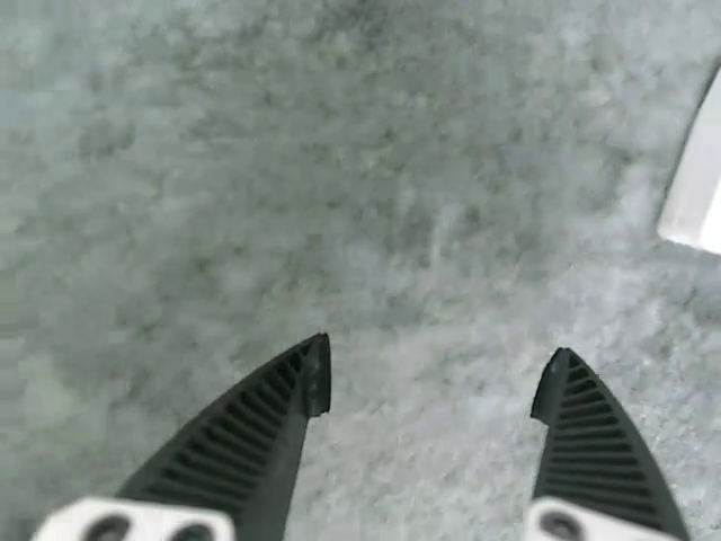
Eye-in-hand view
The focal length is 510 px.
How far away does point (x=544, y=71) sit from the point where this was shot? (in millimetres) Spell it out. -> One hundred thirty-two millimetres
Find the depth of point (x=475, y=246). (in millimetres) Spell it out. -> One hundred forty millimetres
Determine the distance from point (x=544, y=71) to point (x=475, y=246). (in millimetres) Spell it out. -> Forty-eight millimetres
